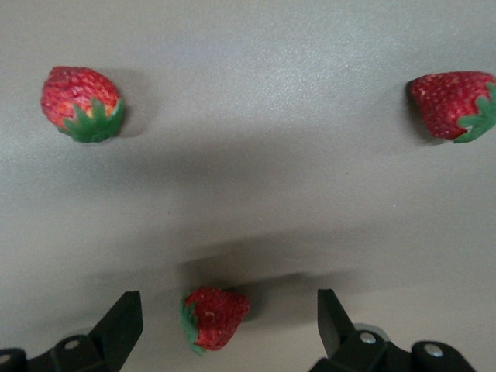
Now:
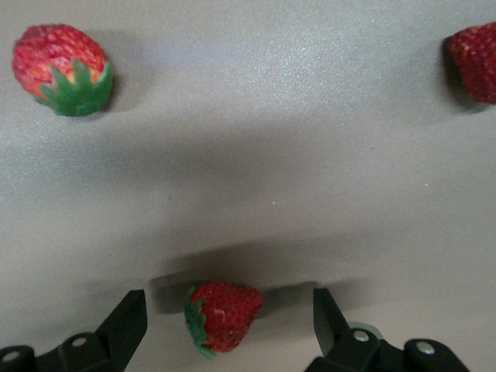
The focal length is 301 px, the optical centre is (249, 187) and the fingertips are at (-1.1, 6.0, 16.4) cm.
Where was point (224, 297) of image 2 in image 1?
[215, 301]
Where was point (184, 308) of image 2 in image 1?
[180, 308]
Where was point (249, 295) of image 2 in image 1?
[236, 300]
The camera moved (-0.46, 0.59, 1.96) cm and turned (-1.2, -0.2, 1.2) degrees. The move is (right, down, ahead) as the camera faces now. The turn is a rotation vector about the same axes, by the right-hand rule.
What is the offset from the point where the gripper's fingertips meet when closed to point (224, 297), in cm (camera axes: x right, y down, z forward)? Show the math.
Match in image 1: (215, 301)
Lens distortion: small
Corrected for the turn = (215, 301) rotated by (1.2, 0.2, -1.2) degrees = (219, 294)
Shift in x = 219 - 224 = -5 px, too small to triangulate
Depth by eye ≈ 13.9 cm
Right of the camera = (x - centre x) × depth / focal length = (224 - 249) × 13.9 / 301 = -1.2 cm
Down from the camera = (y - centre y) × depth / focal length = (297 - 187) × 13.9 / 301 = 5.1 cm
From the fingertips = (right, down, depth) - fingertips = (-1.2, 5.1, 13.9) - (-1.1, 6.0, 16.4) = (-0.1, -0.9, -2.5) cm
Is that point where the fingertips would close? maybe
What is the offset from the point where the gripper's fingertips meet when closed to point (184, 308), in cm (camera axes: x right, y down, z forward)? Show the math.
Match in image 1: (180, 308)
Lens distortion: small
Corrected for the turn = (180, 308) rotated by (1.2, 0.2, -1.2) degrees = (184, 302)
Shift in y = 302 - 308 = -6 px, too small to triangulate
Depth by eye ≈ 14.4 cm
Right of the camera = (x - centre x) × depth / focal length = (184 - 249) × 14.4 / 301 = -3.1 cm
Down from the camera = (y - centre y) × depth / focal length = (308 - 187) × 14.4 / 301 = 5.8 cm
From the fingertips = (right, down, depth) - fingertips = (-3.1, 5.8, 14.4) - (-1.1, 6.0, 16.4) = (-2.0, -0.2, -2.0) cm
Is that point where the fingertips would close? maybe
